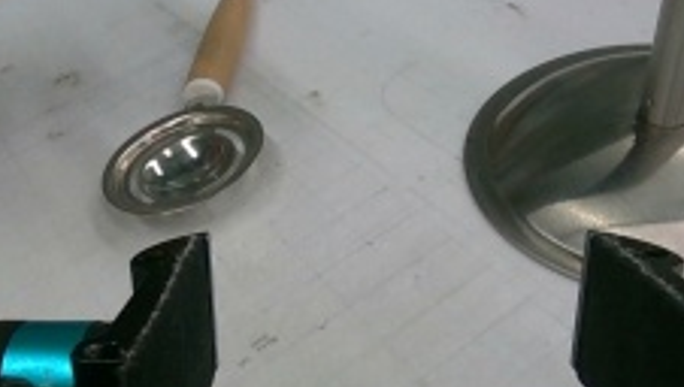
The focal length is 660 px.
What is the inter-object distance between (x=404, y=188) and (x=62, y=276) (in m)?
0.144

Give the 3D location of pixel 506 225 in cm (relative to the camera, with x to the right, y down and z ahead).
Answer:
(6.0, 1.2, 24.1)

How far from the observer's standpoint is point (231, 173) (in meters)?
0.276

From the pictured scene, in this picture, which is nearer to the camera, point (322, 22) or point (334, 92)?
point (334, 92)

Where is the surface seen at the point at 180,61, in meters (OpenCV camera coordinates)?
(-0.092, -0.074, 0.378)

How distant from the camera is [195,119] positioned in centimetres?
30.8

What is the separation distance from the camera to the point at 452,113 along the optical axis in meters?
0.302

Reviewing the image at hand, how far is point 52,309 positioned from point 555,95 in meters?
0.227

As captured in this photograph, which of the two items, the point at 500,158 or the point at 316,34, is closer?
the point at 500,158

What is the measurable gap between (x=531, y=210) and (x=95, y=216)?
0.606ft

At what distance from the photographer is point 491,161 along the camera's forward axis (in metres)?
0.268

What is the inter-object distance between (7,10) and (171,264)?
46.5 cm

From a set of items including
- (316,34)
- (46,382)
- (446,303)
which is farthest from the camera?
(316,34)

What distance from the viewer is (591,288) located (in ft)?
0.328

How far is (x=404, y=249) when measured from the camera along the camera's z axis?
0.244 metres

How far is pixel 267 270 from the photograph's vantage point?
9.77 inches

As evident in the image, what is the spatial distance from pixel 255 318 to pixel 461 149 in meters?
0.114

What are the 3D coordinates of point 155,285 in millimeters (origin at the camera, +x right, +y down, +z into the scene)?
(-24, 12, 84)

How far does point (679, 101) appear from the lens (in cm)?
23.6

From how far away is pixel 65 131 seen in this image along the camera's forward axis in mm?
346

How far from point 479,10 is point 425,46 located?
4.3cm

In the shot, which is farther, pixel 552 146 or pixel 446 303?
pixel 552 146

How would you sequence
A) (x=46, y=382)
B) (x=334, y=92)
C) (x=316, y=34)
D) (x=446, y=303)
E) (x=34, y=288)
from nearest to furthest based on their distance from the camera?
(x=46, y=382) < (x=446, y=303) < (x=34, y=288) < (x=334, y=92) < (x=316, y=34)
